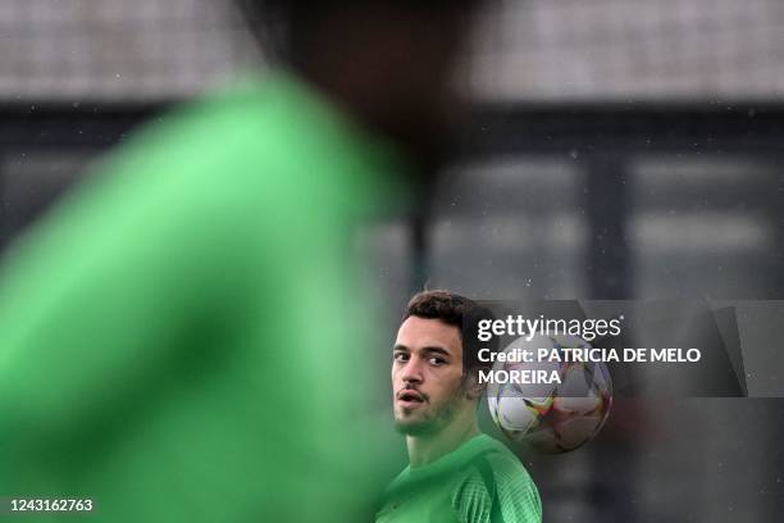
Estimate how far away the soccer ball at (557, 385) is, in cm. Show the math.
Opposite edges: (487, 392), (612, 392)
Physical span ≈ 22.7 cm
Span in pixels = 612 - 487 = 125 px
Focal length ≈ 9140 px
Depth = focal length · physical span / span in pixels = 9140 · 22.7 / 125 = 1659.8 cm
